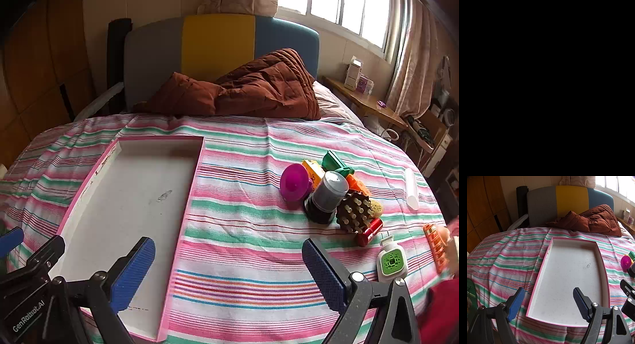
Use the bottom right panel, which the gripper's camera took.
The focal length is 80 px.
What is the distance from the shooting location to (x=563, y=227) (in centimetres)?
42.7

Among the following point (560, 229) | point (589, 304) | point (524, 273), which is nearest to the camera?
point (589, 304)

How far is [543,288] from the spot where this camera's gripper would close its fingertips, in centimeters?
8.7

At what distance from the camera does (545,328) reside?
0.134 m

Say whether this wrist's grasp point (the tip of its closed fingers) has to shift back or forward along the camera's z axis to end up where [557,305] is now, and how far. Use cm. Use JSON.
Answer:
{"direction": "forward", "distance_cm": 4.5}

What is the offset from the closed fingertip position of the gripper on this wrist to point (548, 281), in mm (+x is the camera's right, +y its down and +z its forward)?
(-2, 16, 94)

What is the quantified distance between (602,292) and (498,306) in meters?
0.237

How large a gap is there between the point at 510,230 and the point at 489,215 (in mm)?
667

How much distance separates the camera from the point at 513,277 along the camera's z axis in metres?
0.247

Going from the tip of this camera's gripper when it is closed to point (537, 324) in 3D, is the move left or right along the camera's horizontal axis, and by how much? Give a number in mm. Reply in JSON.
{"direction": "left", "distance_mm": 27}

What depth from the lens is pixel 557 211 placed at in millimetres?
821

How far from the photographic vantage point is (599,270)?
22.5 cm

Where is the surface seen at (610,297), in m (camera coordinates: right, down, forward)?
(0.175, 0.103, 0.164)

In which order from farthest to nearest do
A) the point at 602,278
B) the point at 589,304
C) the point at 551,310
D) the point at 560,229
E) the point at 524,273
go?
the point at 560,229 → the point at 524,273 → the point at 602,278 → the point at 551,310 → the point at 589,304

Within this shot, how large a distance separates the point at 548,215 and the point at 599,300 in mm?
981

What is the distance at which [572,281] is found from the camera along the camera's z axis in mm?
214

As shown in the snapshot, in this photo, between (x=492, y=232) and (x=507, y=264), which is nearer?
(x=507, y=264)

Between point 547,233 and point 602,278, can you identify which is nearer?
point 602,278

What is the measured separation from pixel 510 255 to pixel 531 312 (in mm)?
269

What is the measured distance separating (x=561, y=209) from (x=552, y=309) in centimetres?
96.6

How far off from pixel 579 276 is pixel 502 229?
1.271 meters

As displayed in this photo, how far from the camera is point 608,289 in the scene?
0.153m

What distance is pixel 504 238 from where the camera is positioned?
1.444ft

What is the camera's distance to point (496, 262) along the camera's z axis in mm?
296

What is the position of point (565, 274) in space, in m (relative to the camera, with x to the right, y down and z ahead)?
(0.042, 0.042, 0.232)

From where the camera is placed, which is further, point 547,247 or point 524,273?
point 547,247

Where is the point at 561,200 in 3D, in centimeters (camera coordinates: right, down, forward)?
(13.1, -69.2, 72.2)
